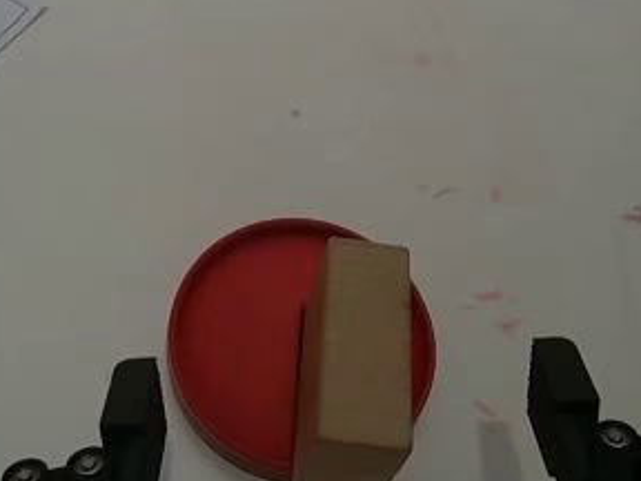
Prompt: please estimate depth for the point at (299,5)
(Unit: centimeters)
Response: approximately 27.7 centimeters

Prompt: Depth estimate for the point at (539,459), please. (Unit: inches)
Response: approximately 9.2 inches

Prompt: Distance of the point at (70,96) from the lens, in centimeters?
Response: approximately 24.9 centimeters

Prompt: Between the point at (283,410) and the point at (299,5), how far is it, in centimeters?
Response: approximately 13.1 centimeters

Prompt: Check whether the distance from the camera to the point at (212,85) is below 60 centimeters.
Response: yep

